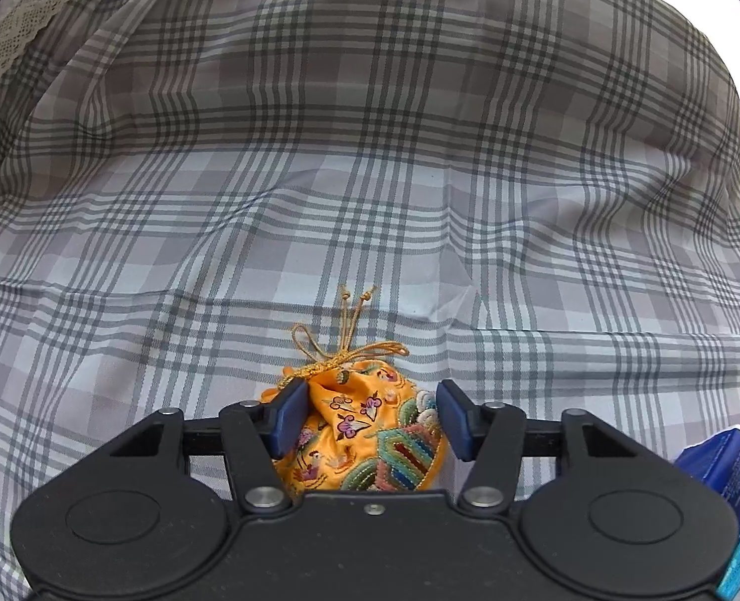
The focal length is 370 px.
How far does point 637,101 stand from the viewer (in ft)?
0.785

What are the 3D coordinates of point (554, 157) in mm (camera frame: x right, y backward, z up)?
(163, -284, 127)

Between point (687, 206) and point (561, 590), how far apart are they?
0.435 metres

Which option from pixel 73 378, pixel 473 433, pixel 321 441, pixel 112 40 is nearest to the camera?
pixel 473 433

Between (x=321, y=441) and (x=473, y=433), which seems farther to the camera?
(x=321, y=441)

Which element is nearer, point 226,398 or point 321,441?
point 321,441

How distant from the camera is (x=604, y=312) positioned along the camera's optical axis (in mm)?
236

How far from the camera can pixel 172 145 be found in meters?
0.290

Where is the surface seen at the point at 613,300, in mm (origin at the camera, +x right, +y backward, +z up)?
(188, -243, 0)

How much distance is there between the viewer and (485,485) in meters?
0.063

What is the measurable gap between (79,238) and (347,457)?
10.69 inches

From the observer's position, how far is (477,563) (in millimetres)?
44

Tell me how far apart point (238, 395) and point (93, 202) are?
9.03 inches

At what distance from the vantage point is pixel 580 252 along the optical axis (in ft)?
0.873

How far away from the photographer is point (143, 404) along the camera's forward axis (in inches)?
6.91

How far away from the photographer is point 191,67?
24.7 cm

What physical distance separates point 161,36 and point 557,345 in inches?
15.74

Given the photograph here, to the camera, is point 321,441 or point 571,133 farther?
point 571,133

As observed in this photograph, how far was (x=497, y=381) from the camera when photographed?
19.9 cm

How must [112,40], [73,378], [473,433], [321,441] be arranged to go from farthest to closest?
[112,40], [73,378], [321,441], [473,433]

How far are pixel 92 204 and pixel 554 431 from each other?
1.165ft

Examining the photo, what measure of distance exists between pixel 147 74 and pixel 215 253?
203mm

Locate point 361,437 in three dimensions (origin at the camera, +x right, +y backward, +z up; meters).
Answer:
(-0.003, -0.128, -0.050)
